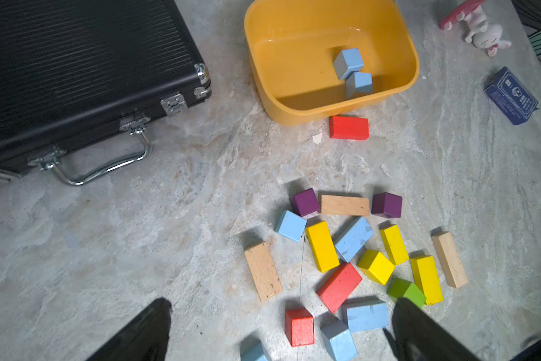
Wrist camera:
how should u move the fingers to reach the yellow plastic tub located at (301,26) (side, height, depth)
Report lengths in cm. Roughly is fine.
Answer: 3 centimetres right, 13 centimetres up, 36 centimetres forward
